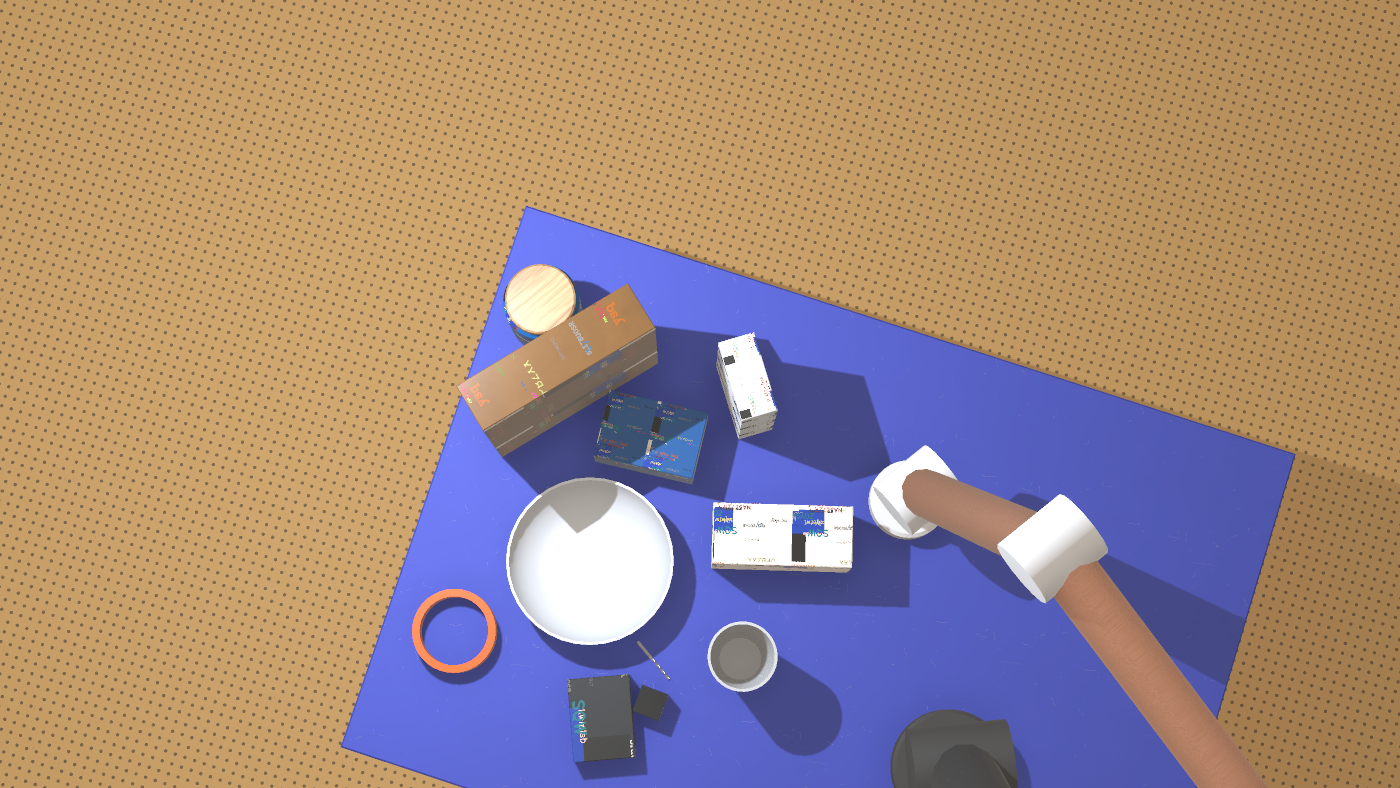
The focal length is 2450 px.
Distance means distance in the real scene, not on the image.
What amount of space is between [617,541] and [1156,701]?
0.781 m

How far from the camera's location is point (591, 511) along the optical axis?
2.748 metres

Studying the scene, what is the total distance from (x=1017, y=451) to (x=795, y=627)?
0.320 meters

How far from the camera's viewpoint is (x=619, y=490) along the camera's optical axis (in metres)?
2.722

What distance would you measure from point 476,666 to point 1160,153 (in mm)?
1311

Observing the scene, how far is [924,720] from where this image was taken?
2.694 meters

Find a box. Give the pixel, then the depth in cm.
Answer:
(601,718), 269.7 cm

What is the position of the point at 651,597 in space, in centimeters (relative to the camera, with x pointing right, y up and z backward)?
(-5.4, -22.6, -271.8)

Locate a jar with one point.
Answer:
(539, 300)

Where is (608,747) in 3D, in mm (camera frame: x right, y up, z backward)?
(-101, -388, -2693)

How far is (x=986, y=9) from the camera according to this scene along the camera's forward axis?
3461 mm

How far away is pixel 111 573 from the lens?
3351 millimetres

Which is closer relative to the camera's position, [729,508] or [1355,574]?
[729,508]

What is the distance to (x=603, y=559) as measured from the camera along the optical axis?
9.010ft

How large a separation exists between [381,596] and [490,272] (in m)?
0.472

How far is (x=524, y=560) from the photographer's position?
8.949 feet

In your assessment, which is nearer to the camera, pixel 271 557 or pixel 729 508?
pixel 729 508

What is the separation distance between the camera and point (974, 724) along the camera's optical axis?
2586 millimetres
